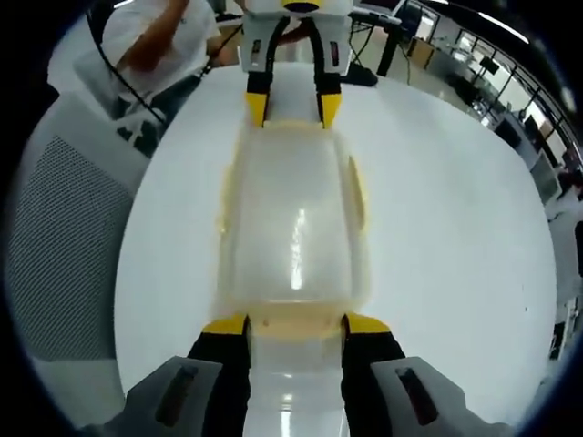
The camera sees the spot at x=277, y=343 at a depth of 11.6 cm.
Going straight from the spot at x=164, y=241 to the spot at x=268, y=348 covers 12.5 cm.
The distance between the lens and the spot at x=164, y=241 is 14.4 cm.
